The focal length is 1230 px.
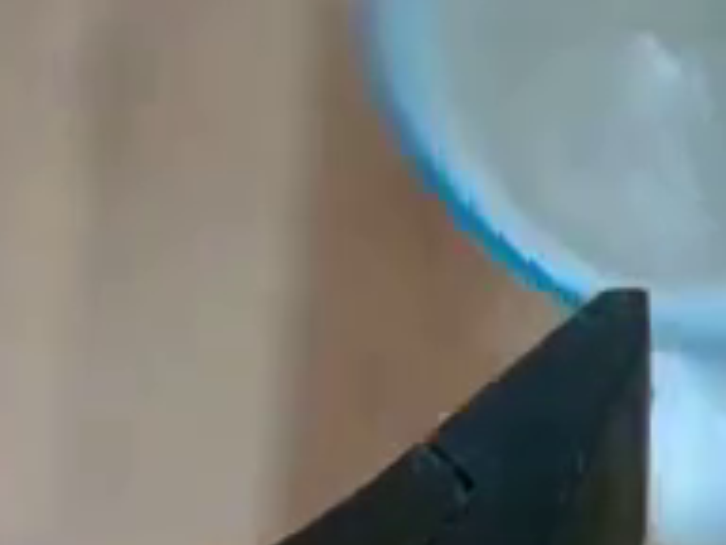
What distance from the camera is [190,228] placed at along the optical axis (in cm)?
25.7

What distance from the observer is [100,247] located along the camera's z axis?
26.0 cm

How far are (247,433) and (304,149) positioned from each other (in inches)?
2.19

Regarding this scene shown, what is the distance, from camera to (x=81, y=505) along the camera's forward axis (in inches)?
10.16

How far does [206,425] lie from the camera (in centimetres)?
25.4

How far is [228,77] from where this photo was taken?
0.845ft

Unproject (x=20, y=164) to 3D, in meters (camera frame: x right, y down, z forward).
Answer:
(-0.064, -0.022, 0.264)

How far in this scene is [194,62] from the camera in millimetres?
259

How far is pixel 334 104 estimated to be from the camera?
253 millimetres

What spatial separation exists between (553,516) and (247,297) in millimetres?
190

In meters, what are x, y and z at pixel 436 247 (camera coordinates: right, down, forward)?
(0.015, -0.005, 0.247)

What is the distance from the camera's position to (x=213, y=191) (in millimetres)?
257

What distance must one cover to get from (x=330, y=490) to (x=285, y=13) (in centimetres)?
9.4

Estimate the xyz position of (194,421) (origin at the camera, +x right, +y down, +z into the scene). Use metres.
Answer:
(-0.030, 0.028, 0.255)

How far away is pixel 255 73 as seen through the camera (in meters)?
0.26
